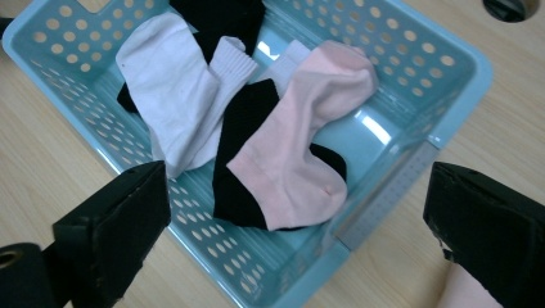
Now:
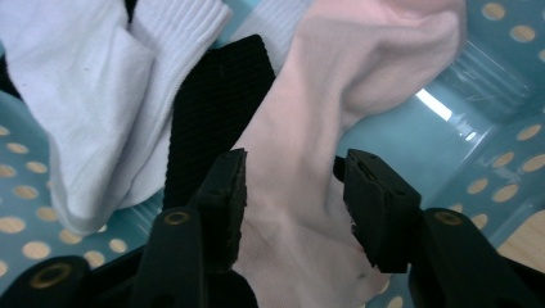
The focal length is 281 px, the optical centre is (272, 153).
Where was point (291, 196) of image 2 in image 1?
[286, 157]
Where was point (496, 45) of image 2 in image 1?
[394, 87]
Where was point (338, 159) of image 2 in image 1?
[312, 144]
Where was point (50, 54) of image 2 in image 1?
[156, 85]
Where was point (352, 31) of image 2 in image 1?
[318, 76]
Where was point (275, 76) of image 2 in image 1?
[279, 99]
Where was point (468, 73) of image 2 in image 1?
[384, 101]
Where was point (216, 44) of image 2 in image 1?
[249, 82]
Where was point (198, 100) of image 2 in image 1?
[239, 108]
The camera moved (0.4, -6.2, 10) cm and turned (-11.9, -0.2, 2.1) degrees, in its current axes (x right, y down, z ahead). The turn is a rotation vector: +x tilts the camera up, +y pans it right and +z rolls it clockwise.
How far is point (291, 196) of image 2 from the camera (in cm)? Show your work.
Match in image 1: (286, 157)
Lens distortion: small
With the camera's turn undone = (286, 157) rotated by (11.9, 0.2, -2.1) degrees = (286, 97)
Disparity in y = 97 − 196 = -99 px
Pixels from centre = 97 − 153 = -56 px
Depth = (focal length × move down − pixels from centre × move ahead) / disparity = (281 × (-6.2) − (-56) × 10) / (-99) = (-1742.2 − (-560)) / (-99) = -1182.2 / (-99) = 11.9 cm
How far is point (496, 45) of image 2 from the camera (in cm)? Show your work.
Match in image 1: (394, 87)
Lens distortion: small
With the camera's turn undone = (394, 87) rotated by (11.9, 0.2, -2.1) degrees = (401, 16)
Disparity in x = 401 − 496 = -95 px
Pixels from centre = 401 − 272 = 129 px
Depth = (focal length × move right − pixels from centre × move ahead) / disparity = (281 × 0.4 − 129 × 10) / (-95) = (112.4 − 1290) / (-95) = -1177.6 / (-95) = 12.4 cm
